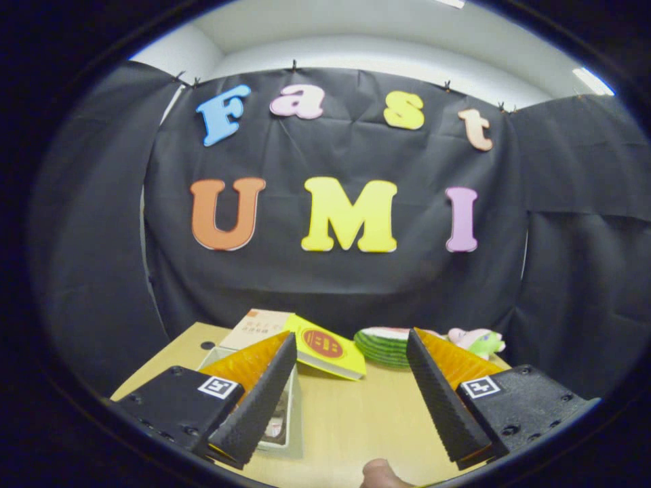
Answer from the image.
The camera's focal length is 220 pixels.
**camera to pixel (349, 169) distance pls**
~79.6 centimetres

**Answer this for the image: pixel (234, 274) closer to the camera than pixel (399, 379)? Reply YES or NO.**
NO

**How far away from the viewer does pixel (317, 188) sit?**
~80.1 centimetres

